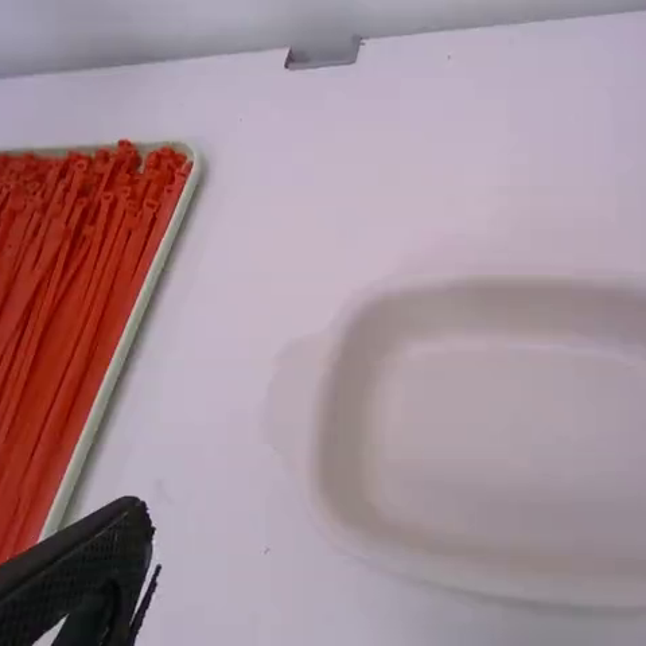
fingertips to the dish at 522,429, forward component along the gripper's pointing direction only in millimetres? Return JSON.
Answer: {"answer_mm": 145}
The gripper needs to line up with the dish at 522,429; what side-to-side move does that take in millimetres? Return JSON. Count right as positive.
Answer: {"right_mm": 59}
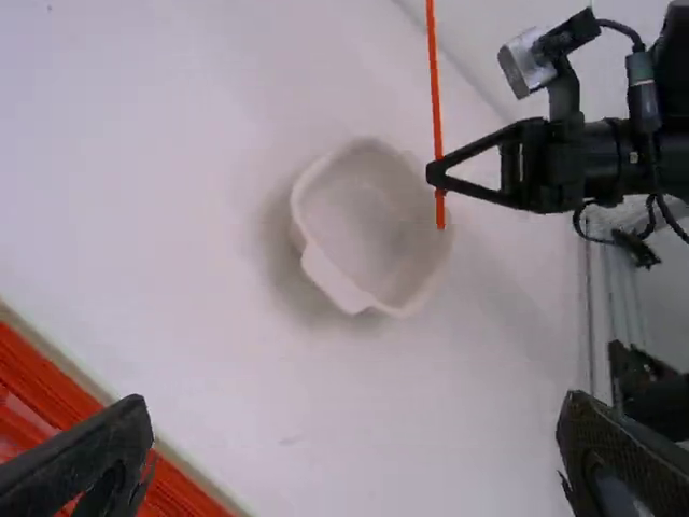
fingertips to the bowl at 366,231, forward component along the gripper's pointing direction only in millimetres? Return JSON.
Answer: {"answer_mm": 314}
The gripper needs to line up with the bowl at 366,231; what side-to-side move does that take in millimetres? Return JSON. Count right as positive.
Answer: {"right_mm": 12}
